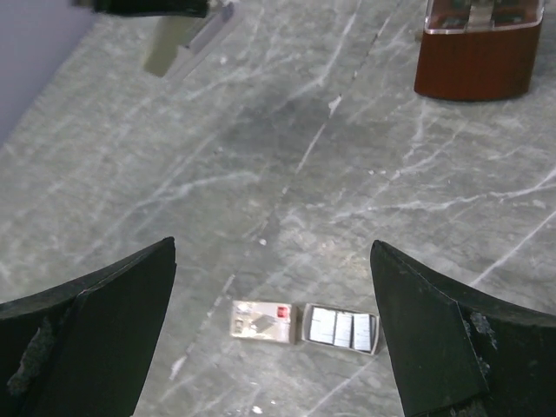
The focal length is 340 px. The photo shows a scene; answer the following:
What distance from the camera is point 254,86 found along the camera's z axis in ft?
1.341

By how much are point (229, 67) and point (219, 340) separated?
1.068ft

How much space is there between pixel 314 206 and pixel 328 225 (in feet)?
0.081

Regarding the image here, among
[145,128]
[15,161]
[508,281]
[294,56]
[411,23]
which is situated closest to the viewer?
[508,281]

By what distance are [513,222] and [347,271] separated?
5.29 inches

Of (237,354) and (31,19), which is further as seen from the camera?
(31,19)

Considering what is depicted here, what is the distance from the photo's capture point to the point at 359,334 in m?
0.261

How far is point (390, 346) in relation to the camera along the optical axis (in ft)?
0.403

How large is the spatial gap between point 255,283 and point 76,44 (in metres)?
0.594

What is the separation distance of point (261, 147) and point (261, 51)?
0.140 m

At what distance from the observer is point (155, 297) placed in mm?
126

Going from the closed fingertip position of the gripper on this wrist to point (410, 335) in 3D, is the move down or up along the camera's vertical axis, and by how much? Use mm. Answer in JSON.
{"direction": "down", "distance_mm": 21}

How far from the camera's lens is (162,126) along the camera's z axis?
440 millimetres

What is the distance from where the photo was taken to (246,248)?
33.5cm

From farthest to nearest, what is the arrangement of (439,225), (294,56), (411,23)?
(294,56) > (411,23) > (439,225)

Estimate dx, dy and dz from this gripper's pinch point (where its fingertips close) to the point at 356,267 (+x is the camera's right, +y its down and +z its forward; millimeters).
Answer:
(67, 33, 143)

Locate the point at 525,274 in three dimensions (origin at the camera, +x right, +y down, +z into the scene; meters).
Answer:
(0.177, 0.050, 0.248)

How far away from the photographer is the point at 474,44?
264 millimetres

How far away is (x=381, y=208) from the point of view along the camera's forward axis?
11.91 inches

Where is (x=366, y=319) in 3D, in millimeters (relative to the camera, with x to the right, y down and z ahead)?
(63, 87, 264)

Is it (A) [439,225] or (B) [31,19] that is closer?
(A) [439,225]

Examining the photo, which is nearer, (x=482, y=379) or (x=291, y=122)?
(x=482, y=379)

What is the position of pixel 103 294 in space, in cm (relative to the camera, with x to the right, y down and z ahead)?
(-4.8, 2.3, 9.1)

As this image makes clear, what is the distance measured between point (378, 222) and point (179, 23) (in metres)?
0.236

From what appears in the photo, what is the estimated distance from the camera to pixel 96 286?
0.304ft

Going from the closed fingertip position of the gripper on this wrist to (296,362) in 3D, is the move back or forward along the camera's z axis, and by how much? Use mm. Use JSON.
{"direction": "forward", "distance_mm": 132}

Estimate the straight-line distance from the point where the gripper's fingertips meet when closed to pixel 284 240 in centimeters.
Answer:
17.5
